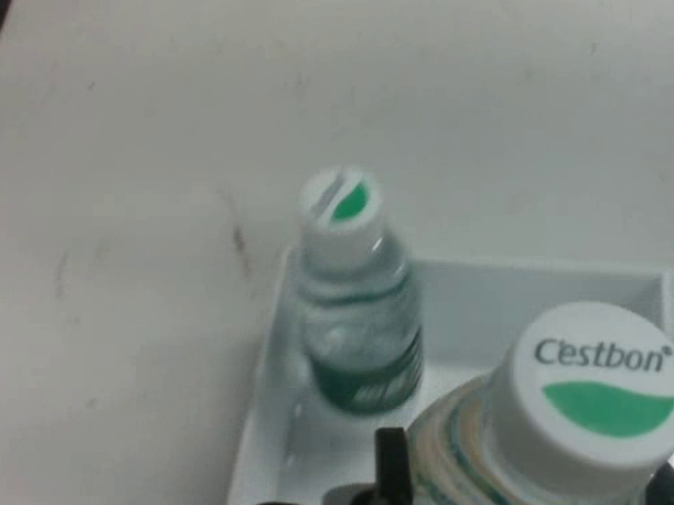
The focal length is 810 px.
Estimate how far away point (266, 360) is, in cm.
39.5
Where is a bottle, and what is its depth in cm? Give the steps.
Location: (356, 282)
Endpoints: (299, 296), (416, 285)
Apparent size = sqrt((416 - 299)^2 + (296 - 285)^2) = 118 px
True size ≈ 5.1 cm
Depth = focal length * true size / apparent size = 810 * 5.1 / 118 = 35.0 cm
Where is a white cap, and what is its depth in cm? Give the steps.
Location: (341, 198)
Endpoints: (340, 167), (345, 268)
Apparent size = sqrt((345 - 340)^2 + (268 - 167)^2) = 101 px
True size ≈ 3.8 cm
Depth = focal length * true size / apparent size = 810 * 3.8 / 101 = 30.5 cm
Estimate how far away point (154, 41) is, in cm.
59.6
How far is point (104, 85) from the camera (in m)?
0.581
